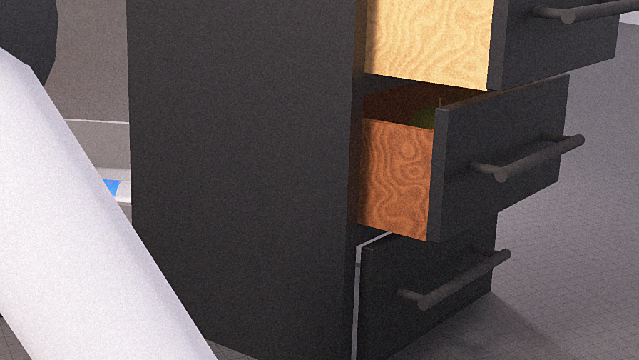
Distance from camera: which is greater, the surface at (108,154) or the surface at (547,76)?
the surface at (108,154)
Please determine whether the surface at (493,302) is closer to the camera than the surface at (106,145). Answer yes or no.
yes
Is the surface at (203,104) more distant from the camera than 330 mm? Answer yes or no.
yes
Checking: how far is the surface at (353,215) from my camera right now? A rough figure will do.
about 754 mm
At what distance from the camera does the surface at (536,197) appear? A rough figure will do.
about 1362 mm
